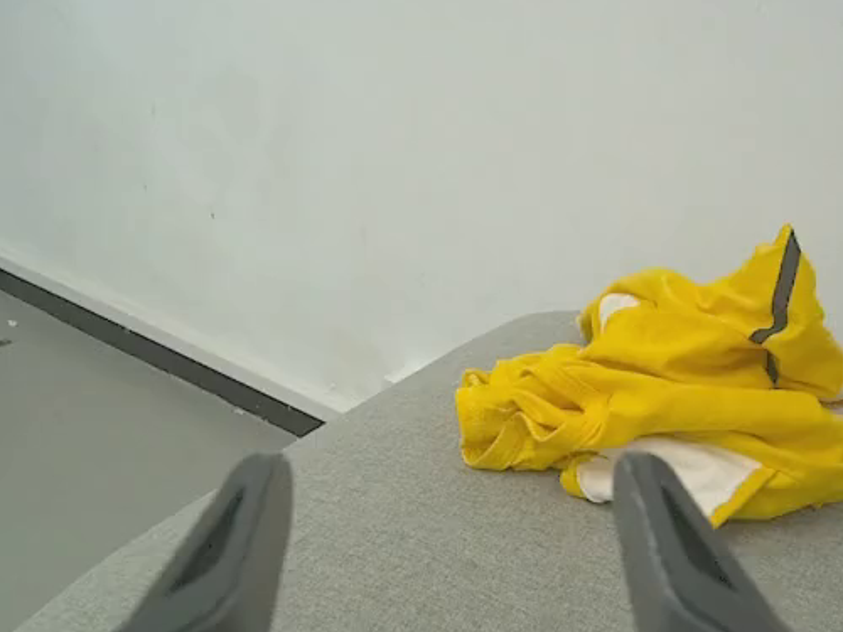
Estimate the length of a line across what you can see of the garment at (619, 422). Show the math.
True span ≈ 17.1 cm
Endpoints: (475, 467), (842, 353)
Apparent span = √((842 − 475)² + (467 − 353)²) = 384 px
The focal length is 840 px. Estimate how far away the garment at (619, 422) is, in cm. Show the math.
Distance = focal length × true span ÷ apparent span = 840 × 17.1 ÷ 384 = 37.4 cm
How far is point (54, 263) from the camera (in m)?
1.297
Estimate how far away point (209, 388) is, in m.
1.213
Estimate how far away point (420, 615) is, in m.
0.309
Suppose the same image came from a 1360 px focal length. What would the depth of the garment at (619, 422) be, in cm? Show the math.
Distance = focal length × true span ÷ apparent span = 1360 × 17.1 ÷ 384 = 60.6 cm
